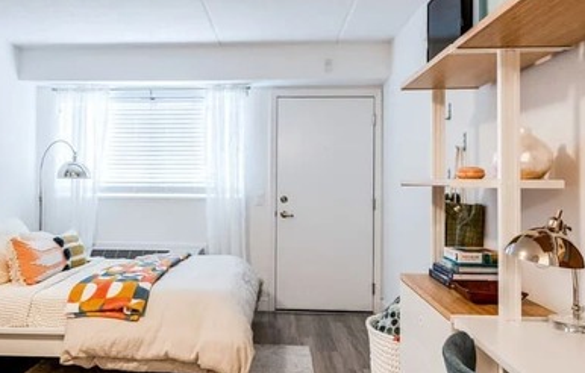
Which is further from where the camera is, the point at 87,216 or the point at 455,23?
the point at 87,216

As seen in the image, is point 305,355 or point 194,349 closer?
point 194,349

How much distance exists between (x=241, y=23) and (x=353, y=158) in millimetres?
1778

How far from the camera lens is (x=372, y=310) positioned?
16.9 ft

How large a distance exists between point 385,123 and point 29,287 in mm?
3346

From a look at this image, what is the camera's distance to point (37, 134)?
5024mm

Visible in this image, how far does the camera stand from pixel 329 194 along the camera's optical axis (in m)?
5.14

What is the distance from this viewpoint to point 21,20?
3789 mm

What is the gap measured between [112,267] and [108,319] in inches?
28.4

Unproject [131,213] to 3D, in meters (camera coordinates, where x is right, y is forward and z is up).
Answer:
(-1.62, 5.13, -0.27)

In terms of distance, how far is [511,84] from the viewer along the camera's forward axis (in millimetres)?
1918

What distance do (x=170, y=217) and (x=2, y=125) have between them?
5.74ft

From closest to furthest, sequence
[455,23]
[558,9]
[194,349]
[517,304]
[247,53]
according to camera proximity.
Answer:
[558,9]
[517,304]
[455,23]
[194,349]
[247,53]

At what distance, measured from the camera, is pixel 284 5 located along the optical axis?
3.62m

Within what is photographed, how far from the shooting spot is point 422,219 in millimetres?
3698

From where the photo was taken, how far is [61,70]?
15.2 feet

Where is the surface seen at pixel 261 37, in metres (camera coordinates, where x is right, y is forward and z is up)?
(-0.27, 4.42, 1.25)

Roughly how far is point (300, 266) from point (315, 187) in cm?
77

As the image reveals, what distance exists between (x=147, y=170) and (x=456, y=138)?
3.10 m

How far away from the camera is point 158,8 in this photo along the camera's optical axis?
11.8 ft

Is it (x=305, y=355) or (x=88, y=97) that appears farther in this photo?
(x=88, y=97)

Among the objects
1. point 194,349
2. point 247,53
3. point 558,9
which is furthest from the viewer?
point 247,53

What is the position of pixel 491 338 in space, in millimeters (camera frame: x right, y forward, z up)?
(588, 1663, -455)
